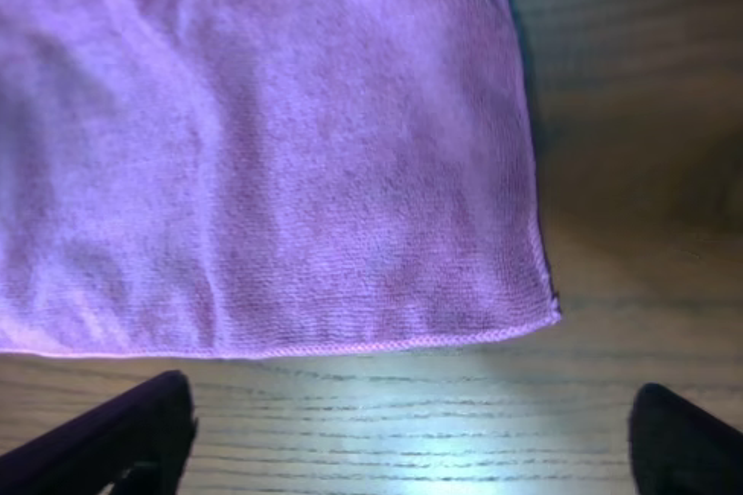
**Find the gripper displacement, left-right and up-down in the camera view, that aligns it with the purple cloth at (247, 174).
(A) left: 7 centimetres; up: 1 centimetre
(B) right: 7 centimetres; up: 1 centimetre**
A

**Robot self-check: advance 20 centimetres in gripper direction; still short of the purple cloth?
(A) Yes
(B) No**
B

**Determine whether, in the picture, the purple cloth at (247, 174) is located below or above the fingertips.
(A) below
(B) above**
B

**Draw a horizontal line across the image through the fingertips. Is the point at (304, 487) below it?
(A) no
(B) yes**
B

